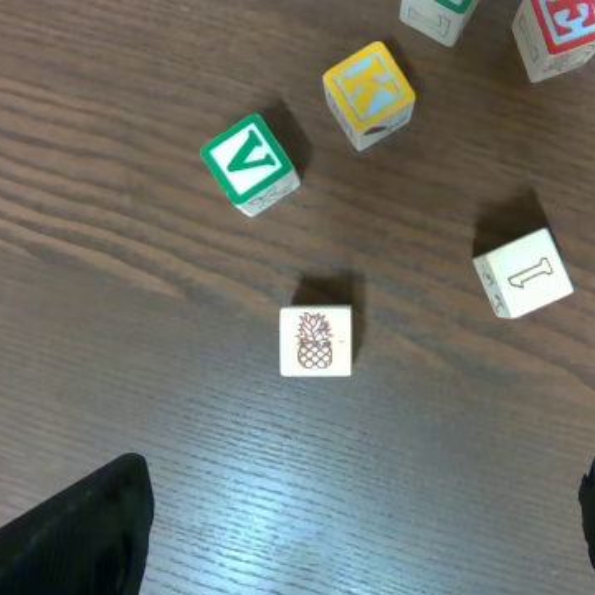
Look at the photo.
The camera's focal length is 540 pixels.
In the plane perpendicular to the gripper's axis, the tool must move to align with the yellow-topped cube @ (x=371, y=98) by 0.004 meters right and 0.048 meters up.
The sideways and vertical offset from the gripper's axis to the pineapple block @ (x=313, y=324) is 0.020 meters left and 0.038 meters down.
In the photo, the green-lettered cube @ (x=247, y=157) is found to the left of the gripper.
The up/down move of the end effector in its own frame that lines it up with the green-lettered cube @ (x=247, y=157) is 0.026 meters up.
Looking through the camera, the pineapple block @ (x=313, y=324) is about 0.228 meters away.
